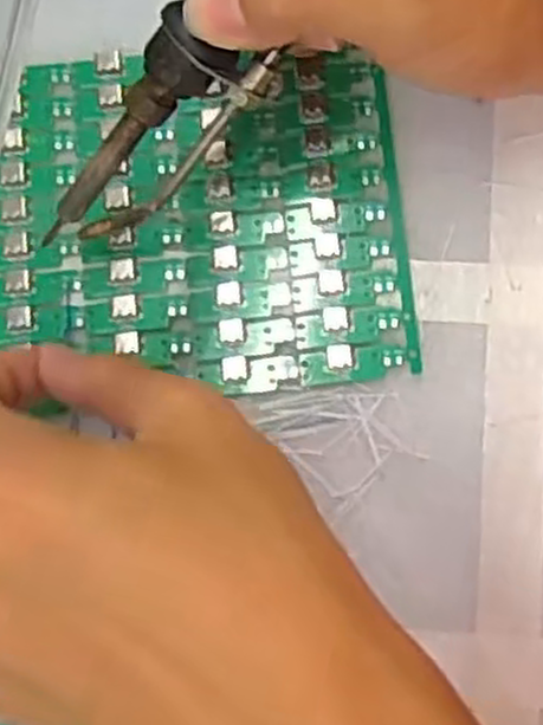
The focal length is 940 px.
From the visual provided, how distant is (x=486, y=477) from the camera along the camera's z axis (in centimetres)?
29.1

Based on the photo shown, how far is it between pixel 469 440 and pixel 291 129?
0.375 ft

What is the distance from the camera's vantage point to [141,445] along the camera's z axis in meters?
0.222

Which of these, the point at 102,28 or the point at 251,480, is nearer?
the point at 251,480

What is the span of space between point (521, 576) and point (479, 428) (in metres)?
0.045

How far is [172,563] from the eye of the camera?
20.0 cm

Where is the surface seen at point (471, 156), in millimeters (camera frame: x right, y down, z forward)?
(65, -67, 297)

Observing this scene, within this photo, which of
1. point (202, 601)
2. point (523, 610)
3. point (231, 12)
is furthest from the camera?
point (523, 610)

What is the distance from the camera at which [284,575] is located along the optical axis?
205 mm

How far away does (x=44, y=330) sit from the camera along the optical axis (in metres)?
0.302

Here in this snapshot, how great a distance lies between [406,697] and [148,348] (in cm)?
13.9

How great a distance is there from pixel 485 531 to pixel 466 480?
1.6 cm

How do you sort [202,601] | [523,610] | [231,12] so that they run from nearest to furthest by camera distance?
[202,601]
[231,12]
[523,610]

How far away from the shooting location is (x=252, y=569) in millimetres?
204

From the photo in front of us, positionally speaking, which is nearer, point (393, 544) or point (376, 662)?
point (376, 662)

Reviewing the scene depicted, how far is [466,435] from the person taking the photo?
0.956ft

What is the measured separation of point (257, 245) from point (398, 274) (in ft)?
0.150

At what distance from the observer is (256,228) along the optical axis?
0.985 feet

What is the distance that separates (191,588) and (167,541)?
0.41 inches

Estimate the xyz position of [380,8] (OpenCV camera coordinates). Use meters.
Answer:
(0.026, -0.084, 0.214)

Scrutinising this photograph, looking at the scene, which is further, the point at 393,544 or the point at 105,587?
the point at 393,544

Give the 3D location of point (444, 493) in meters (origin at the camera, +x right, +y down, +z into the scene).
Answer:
(0.053, 0.039, 0.290)

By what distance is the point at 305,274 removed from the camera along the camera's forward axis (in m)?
0.296
